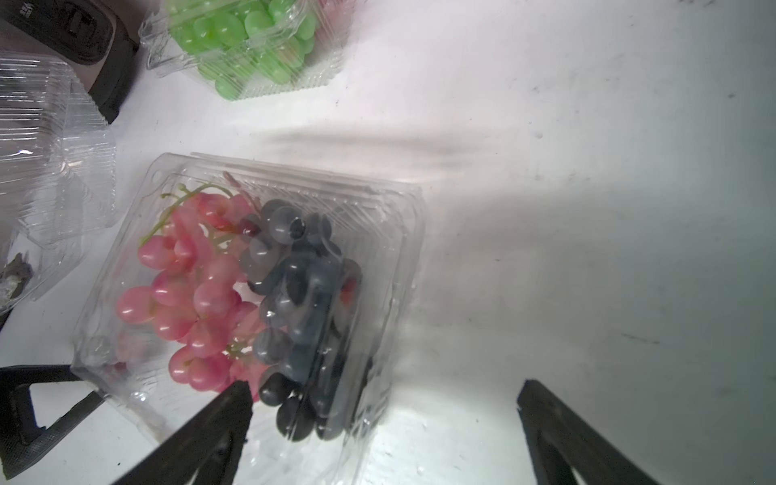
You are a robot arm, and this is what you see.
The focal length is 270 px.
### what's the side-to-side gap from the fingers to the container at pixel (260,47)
Left: 0.09 metres

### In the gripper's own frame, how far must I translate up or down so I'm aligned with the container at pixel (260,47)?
Up: 0.11 metres

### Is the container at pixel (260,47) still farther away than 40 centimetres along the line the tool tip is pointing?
No

